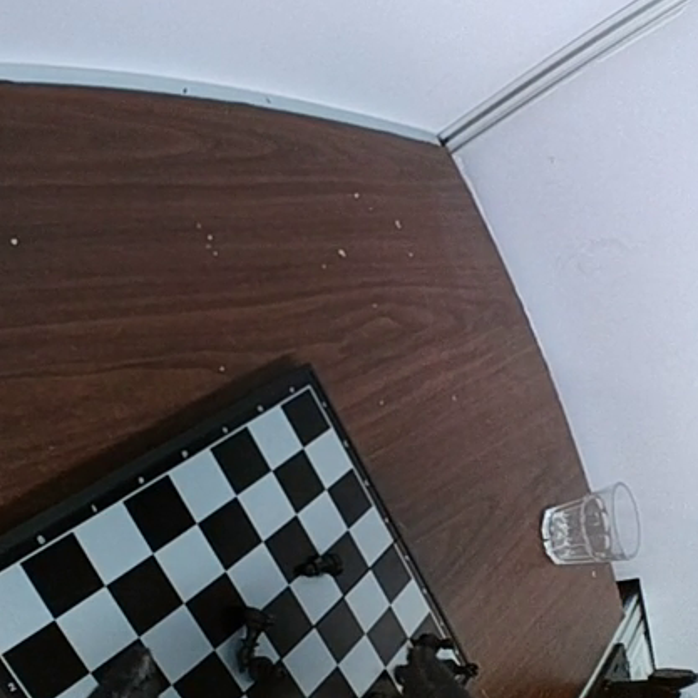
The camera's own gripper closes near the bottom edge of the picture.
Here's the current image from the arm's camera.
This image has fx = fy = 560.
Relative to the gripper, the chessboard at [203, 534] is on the left.
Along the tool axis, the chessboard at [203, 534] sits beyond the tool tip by 6.9 inches.
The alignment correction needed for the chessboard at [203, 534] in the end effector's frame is 1.7 inches left and 4.4 inches down.
